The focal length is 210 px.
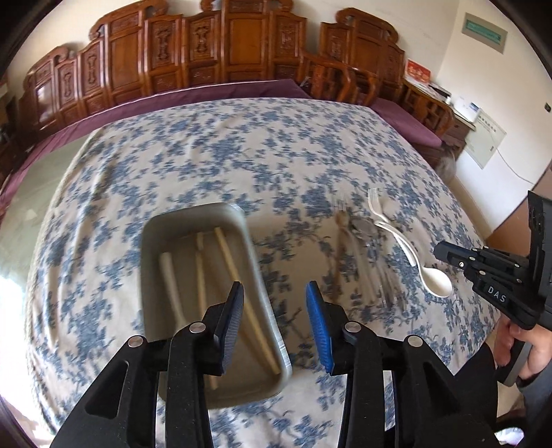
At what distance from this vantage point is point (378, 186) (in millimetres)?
377

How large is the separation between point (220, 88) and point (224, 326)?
44.91 inches

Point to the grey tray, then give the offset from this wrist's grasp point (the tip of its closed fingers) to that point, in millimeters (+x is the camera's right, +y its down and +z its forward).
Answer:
(152, 241), offset (-146, -26, 92)

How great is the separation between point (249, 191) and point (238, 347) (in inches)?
8.97

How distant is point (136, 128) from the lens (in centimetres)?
42.1

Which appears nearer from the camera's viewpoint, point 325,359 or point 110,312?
point 325,359

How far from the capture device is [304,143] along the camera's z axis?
0.426m

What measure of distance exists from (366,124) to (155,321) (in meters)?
0.696

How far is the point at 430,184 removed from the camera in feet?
1.388

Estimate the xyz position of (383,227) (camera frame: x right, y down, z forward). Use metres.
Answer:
(0.176, -0.011, 0.316)

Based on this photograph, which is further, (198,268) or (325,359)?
(198,268)

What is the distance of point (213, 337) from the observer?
0.075m

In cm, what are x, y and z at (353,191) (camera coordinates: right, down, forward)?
(14.0, -7.7, 35.8)

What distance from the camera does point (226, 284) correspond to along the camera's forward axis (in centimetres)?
23.9

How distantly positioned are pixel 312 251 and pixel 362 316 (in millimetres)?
108

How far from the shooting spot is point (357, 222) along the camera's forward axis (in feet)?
1.044

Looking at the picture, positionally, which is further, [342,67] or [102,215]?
[342,67]

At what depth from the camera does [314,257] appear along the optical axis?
0.902 ft
